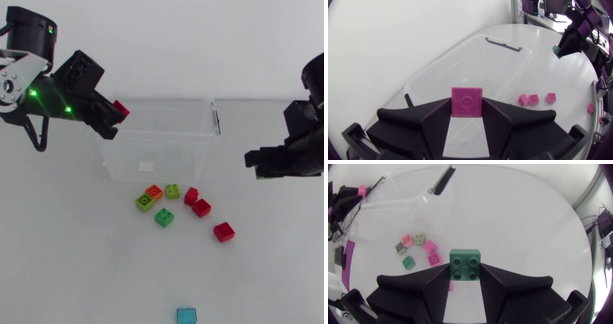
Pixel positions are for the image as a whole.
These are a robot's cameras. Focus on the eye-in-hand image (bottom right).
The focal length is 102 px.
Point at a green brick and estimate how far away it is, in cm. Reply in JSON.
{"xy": [465, 265], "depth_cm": 9.8}
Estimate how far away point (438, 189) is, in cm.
16.2
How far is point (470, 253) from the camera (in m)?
0.100
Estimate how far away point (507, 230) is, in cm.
29.5
